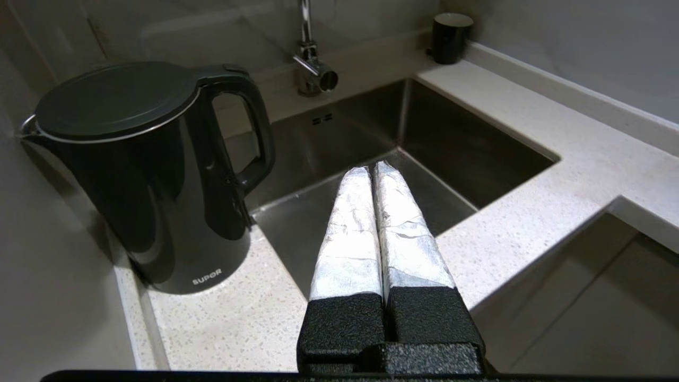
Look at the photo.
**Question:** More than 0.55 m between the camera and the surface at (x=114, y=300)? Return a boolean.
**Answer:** False

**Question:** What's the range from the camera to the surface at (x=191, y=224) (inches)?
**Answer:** 13.8 in.

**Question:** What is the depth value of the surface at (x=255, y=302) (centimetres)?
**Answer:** 40.1 cm.

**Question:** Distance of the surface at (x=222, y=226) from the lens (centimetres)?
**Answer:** 38.2 cm.

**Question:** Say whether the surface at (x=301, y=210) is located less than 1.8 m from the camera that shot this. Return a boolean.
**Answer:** True

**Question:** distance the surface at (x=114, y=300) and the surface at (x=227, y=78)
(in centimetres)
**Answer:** 24.5 cm.

